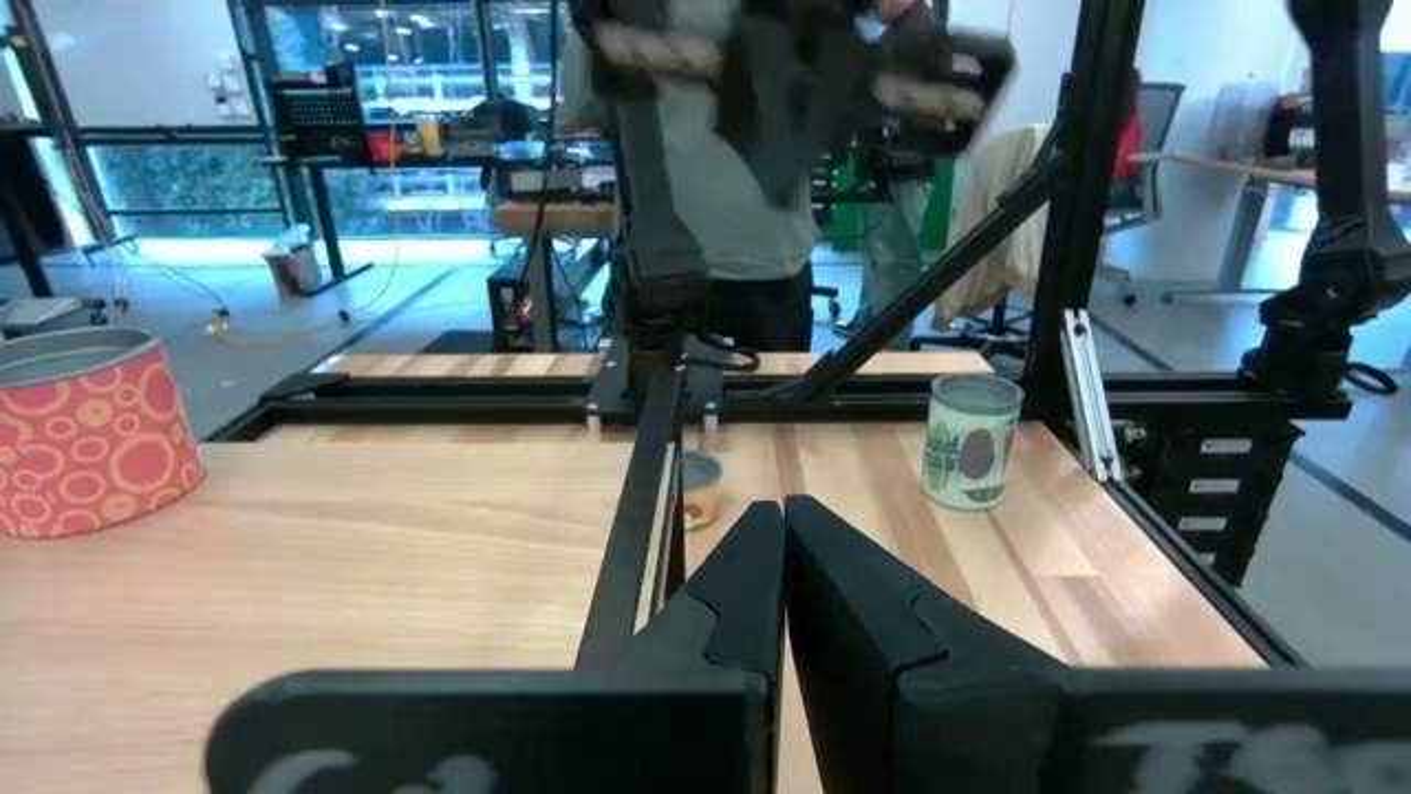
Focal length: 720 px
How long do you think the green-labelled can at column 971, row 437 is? 3.9 in
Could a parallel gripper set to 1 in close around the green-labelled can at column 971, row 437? No
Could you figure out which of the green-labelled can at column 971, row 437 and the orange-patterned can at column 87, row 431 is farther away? The green-labelled can
